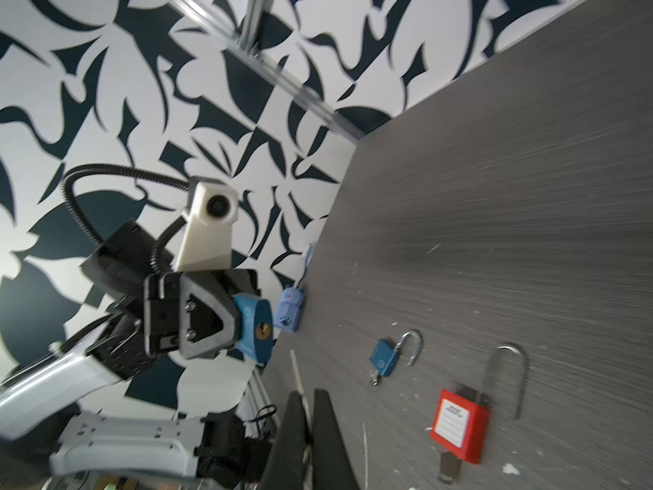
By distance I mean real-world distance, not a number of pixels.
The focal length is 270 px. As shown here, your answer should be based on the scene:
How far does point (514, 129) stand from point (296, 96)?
0.63 meters

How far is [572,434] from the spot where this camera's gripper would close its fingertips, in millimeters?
237

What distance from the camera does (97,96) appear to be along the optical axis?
2.042 ft

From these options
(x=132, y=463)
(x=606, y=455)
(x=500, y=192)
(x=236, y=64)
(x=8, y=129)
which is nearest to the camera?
(x=606, y=455)

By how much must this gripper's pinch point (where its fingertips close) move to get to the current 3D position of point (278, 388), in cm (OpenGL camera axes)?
(-10.2, -25.5, -52.0)

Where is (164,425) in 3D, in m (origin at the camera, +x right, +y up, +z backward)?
(-0.262, -0.273, -0.423)

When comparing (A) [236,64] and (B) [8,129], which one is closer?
(B) [8,129]

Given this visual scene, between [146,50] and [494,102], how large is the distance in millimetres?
788

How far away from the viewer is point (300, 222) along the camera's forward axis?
854mm

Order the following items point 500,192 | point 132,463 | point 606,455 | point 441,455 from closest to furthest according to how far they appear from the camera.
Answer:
point 606,455, point 441,455, point 500,192, point 132,463

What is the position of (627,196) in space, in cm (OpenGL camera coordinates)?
(25.4, 3.9, -25.2)

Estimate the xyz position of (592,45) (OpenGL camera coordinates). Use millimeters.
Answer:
(307, 216, -344)

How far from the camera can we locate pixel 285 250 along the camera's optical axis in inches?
32.83

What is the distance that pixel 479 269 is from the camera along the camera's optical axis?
0.33 meters

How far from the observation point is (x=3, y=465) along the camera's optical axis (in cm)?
32.9

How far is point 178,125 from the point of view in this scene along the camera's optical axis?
69.9cm

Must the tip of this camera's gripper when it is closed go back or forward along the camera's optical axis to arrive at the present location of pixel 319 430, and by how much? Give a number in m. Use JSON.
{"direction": "back", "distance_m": 0.021}

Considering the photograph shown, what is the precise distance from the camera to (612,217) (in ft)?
0.83

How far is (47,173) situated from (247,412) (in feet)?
2.34

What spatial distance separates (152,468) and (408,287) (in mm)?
467

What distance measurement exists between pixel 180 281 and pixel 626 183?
0.39m

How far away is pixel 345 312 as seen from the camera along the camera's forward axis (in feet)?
1.72

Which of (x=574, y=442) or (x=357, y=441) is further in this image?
(x=357, y=441)

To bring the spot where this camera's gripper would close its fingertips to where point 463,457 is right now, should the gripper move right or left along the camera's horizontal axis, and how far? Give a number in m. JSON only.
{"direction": "right", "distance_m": 0.126}

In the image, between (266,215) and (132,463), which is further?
(266,215)

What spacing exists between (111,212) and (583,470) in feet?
2.80

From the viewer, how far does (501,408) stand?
0.26 meters
